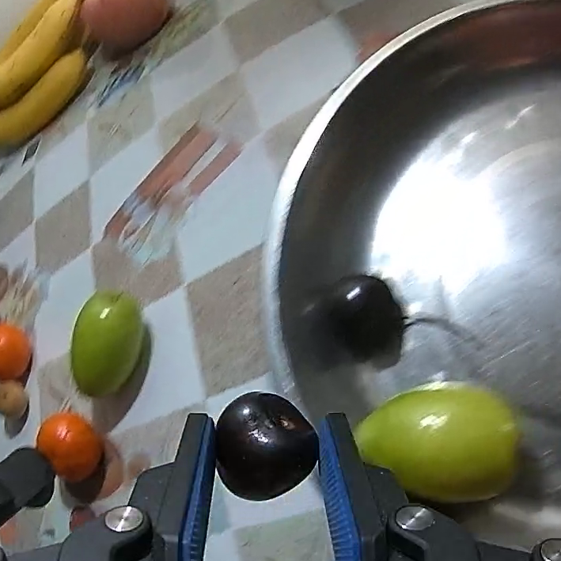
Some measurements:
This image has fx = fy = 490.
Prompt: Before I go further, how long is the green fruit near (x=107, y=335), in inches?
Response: ~2 inches

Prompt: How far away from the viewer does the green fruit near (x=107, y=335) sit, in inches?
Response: ~9 inches

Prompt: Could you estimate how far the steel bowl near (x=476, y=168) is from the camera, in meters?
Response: ~0.18 meters

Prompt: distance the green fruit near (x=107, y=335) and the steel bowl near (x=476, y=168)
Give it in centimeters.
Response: ~19 centimeters

